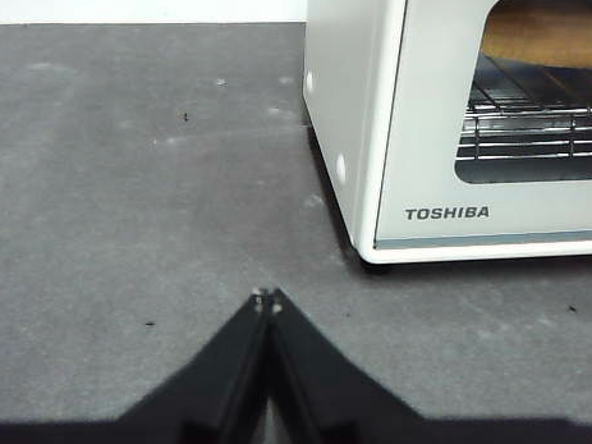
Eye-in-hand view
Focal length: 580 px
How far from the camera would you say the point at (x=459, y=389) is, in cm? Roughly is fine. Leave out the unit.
26

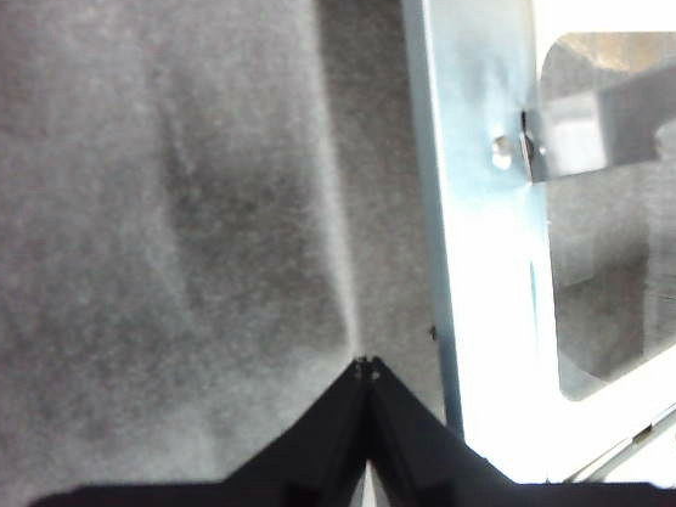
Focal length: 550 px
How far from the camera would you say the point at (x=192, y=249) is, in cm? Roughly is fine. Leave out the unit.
12

